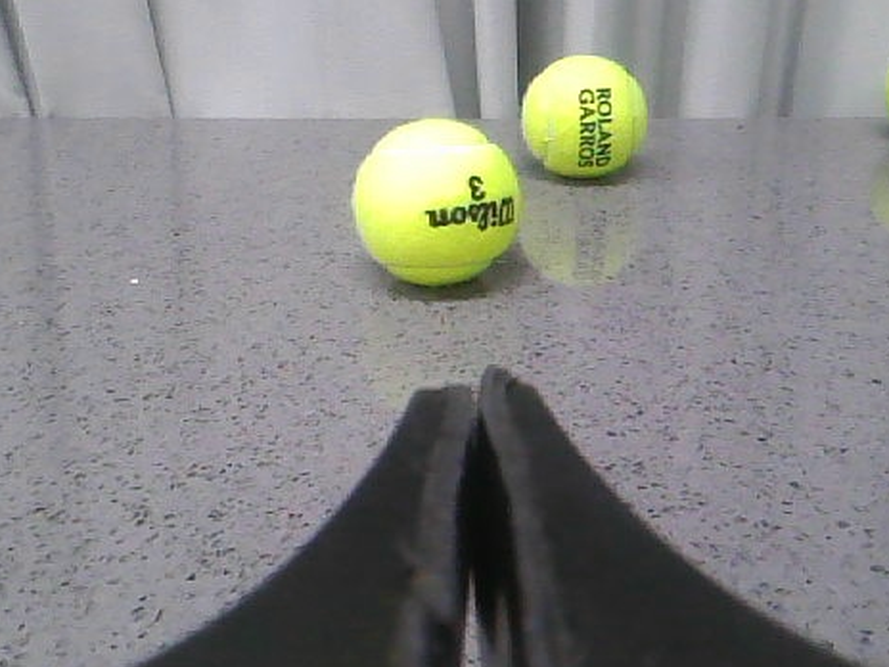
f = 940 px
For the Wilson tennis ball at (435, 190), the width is 6.5cm.
